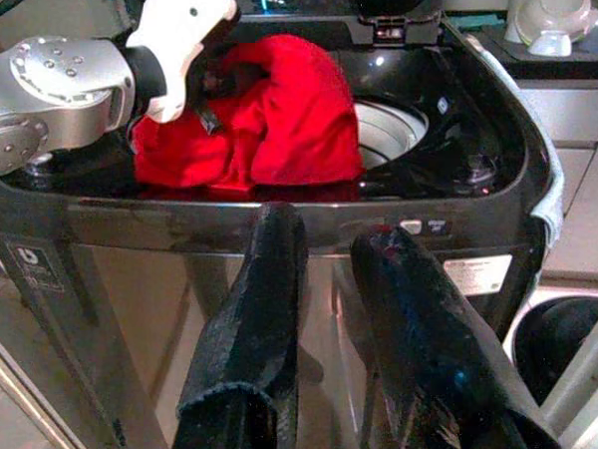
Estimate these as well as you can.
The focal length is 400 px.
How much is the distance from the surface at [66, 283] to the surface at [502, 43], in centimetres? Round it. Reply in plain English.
approx 92cm
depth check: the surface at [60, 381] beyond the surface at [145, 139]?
Yep
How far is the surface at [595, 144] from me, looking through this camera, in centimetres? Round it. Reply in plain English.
I'd say 78cm.
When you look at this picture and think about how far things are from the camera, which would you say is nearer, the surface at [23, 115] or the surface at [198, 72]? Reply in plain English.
It's the surface at [23, 115].
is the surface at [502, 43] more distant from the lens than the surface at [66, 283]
Yep
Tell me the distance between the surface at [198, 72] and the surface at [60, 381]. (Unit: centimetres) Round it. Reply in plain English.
I'd say 50cm.
